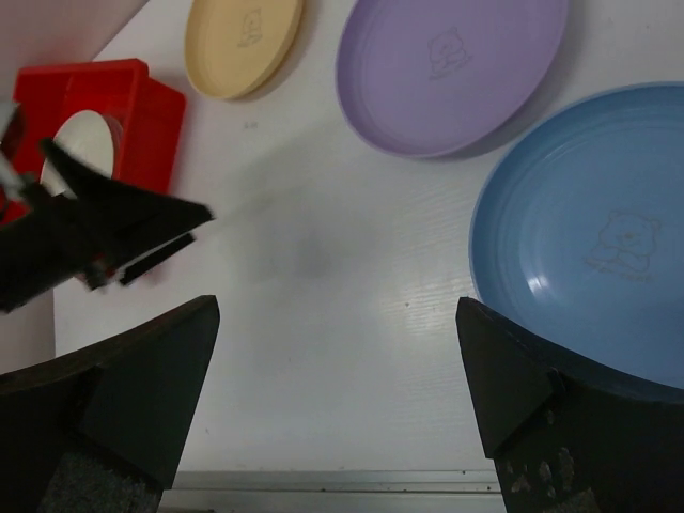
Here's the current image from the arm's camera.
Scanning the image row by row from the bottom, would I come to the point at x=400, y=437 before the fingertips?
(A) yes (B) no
(A) yes
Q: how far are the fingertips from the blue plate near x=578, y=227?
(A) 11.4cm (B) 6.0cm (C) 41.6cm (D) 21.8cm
(D) 21.8cm
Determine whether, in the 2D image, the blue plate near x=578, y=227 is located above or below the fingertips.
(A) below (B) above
(B) above
